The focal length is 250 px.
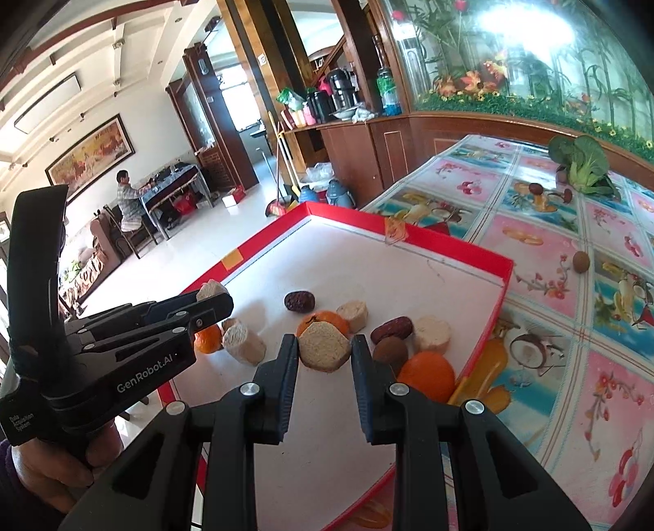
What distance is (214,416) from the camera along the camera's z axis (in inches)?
2.59

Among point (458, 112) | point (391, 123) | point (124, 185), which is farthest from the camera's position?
point (124, 185)

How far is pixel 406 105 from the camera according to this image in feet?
3.726

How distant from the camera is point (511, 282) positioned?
0.609 ft

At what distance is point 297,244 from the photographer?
301mm

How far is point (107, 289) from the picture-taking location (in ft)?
8.167

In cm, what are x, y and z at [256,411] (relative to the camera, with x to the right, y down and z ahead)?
(-2.2, 4.3, 7.0)

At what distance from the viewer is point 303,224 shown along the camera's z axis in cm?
32.9

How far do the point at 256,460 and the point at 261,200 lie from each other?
2928mm

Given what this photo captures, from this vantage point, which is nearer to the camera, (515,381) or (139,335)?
(139,335)

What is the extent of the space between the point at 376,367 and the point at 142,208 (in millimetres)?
3742

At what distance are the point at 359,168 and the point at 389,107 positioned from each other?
0.453 m

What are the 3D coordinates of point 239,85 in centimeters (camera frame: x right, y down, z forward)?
(-152.9, -345.5, 339.3)

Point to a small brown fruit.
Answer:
(580, 261)

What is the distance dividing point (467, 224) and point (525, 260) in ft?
0.291

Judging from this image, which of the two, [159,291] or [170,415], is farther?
[159,291]

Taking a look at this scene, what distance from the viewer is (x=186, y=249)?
7.890 feet

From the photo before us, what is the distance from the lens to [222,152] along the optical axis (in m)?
3.099
